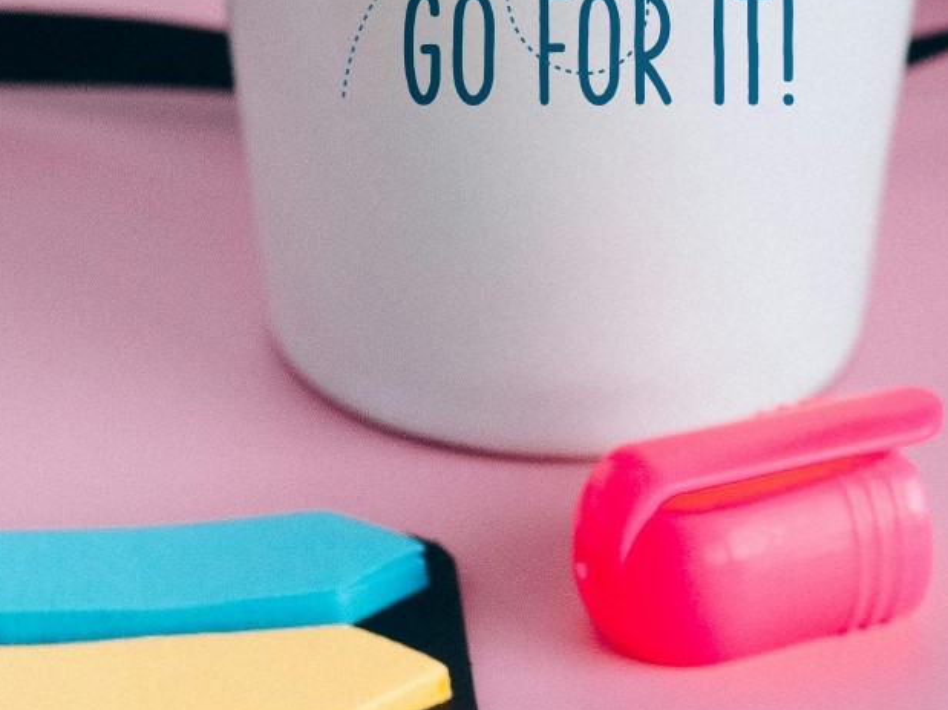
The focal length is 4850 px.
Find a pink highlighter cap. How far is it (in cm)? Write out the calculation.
Location: (758, 531)
Endpoints: (582, 585), (922, 484)
Size in pixels = √((922 − 582)² + (585 − 484)²) = 355 px
Real size ≈ 3.1 cm
Depth = focal length × real size ÷ size in pixels = 4850 × 3.1 ÷ 355 = 42.4 cm
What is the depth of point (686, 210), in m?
0.433
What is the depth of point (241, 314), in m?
0.467
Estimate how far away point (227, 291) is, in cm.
47.1
